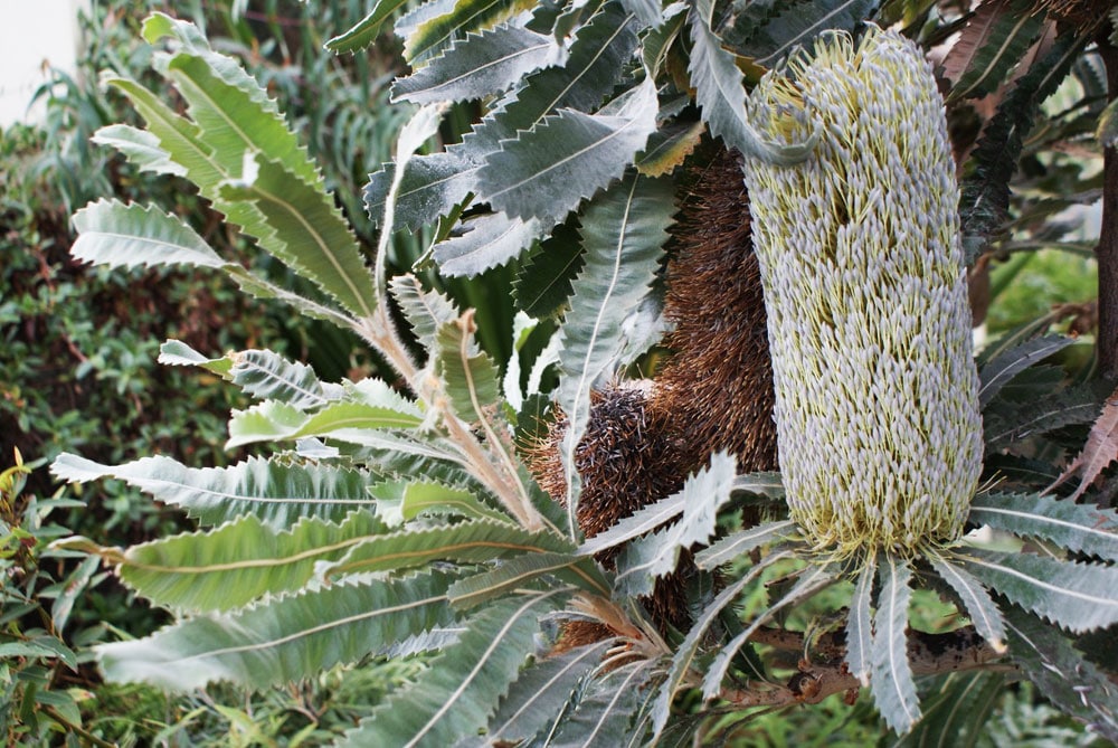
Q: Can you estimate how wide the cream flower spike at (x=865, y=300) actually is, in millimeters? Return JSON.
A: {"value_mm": 81}
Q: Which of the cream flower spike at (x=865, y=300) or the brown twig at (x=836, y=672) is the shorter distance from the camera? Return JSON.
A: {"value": "cream flower spike"}
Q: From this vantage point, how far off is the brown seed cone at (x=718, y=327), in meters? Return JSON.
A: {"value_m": 0.624}
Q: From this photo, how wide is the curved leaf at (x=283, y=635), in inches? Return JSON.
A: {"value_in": 1.2}
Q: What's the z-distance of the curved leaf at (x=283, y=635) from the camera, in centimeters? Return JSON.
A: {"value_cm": 51.9}
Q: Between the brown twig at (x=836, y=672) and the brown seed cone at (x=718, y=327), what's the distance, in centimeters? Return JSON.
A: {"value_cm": 17.6}
